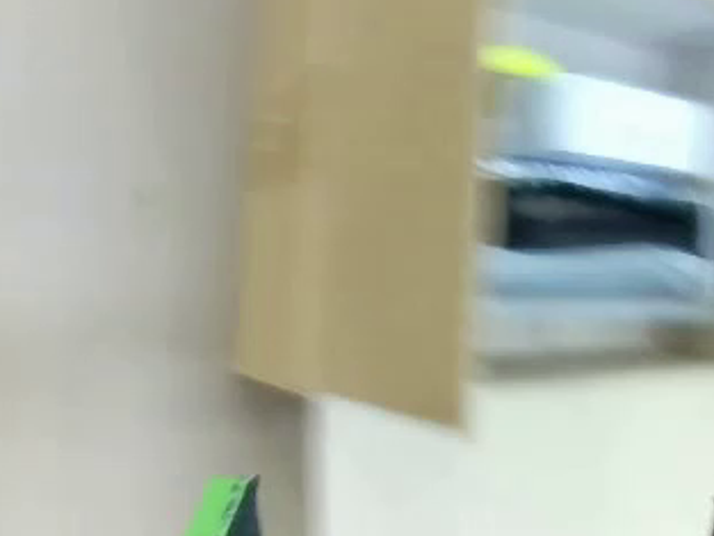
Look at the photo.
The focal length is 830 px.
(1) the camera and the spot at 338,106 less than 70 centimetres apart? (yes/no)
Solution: Yes.
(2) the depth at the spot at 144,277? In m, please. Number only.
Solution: 0.430
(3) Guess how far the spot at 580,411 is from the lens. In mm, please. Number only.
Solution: 436
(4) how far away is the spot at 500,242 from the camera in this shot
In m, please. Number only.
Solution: 0.425
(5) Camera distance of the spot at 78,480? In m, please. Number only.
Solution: 0.415
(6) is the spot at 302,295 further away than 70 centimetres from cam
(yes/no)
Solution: No.
